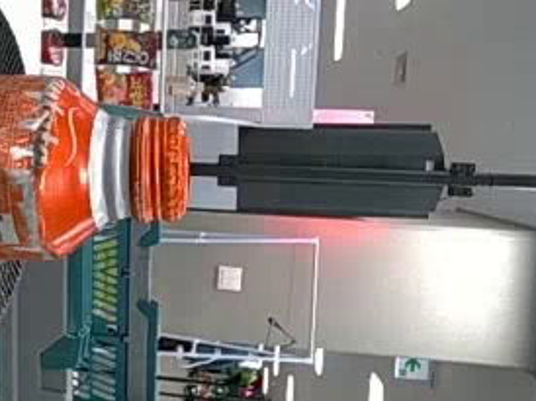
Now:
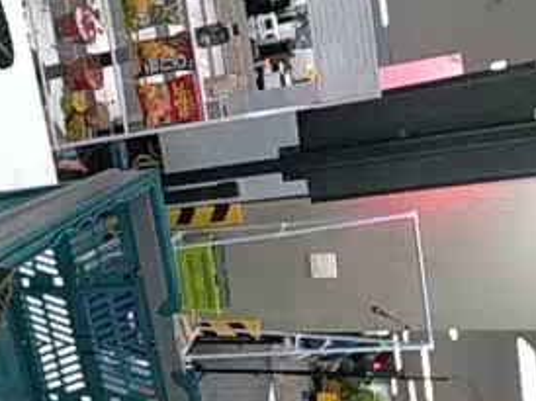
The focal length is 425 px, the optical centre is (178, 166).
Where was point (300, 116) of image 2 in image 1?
[241, 131]
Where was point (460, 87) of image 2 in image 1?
[375, 132]
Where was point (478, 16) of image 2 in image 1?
[385, 89]
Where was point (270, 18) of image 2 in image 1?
[209, 51]
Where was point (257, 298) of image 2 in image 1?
[162, 302]
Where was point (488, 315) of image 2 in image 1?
[358, 340]
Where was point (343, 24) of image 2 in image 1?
[291, 59]
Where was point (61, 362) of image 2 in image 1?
hidden
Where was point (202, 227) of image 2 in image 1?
hidden
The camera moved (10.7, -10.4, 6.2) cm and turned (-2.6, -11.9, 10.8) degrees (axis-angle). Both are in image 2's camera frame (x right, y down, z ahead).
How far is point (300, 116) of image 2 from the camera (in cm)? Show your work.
In image 1: (241, 131)
Lens distortion: small
With the camera's turn undone = (241, 131) rotated by (2.6, 11.9, -10.8) degrees = (325, 89)
Shift in y = 89 − 116 = -27 px
Pixels from centre = 89 − 166 = -77 px
Depth = (focal length × move down − pixels from centre × move ahead) ÷ shift = (425 × (-10.4) − (-77) × 6.2) ÷ (-27) = (-4420 − (-477.4)) ÷ (-27) = -3942.6 ÷ (-27) = 146.0 cm
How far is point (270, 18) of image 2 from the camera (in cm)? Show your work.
In image 1: (209, 51)
Lens distortion: small
With the camera's turn undone = (209, 51) rotated by (2.6, 11.9, -10.8) degrees = (275, 13)
Shift in x = 275 − 270 = 5 px, too small to triangulate
Estimated depth ≈ 754.4 cm
